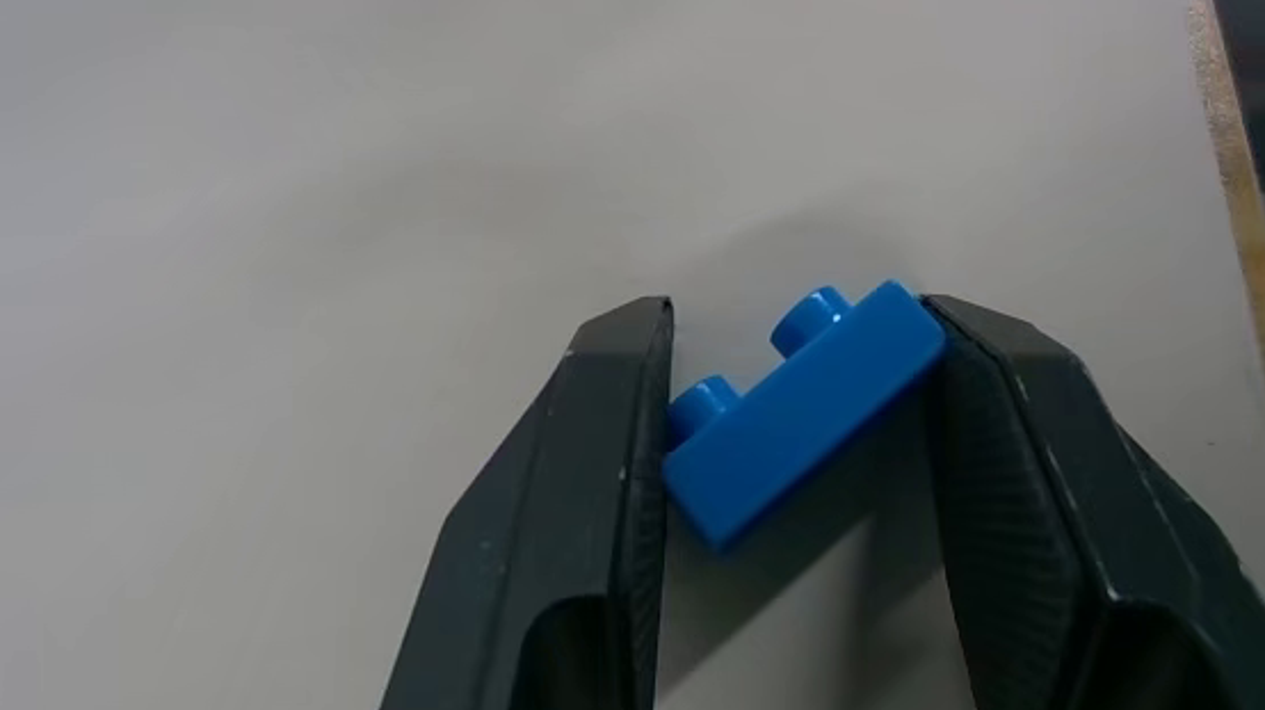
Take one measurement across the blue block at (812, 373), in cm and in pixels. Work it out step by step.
Actual size ~ 3.4 cm
Edges: (674, 496), (907, 291)
Size in the image = sqrt((907 - 674)**2 + (496 - 291)**2) = 310 px
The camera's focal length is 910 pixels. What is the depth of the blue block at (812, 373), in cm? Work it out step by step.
Depth = focal length * actual size / size in the image = 910 * 3.4 / 310 = 10.0 cm
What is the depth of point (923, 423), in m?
0.096
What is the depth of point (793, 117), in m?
0.121
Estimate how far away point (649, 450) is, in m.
0.084
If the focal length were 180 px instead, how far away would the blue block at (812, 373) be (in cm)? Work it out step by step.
Depth = focal length * actual size / size in the image = 180 * 3.4 / 310 = 2.0 cm
